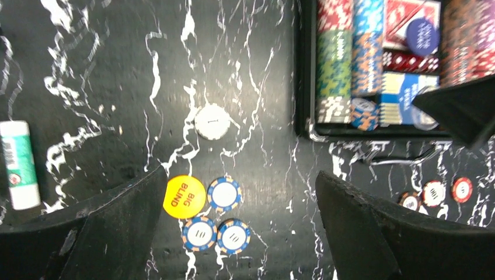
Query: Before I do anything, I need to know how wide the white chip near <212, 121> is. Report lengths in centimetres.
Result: 3.8 centimetres
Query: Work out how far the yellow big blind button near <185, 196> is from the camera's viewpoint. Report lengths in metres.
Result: 0.283 metres
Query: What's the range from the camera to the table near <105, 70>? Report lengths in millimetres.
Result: 259 millimetres
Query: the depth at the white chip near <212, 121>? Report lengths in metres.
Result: 0.284 metres
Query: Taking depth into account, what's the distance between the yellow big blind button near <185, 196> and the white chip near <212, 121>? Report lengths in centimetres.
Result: 8.9 centimetres
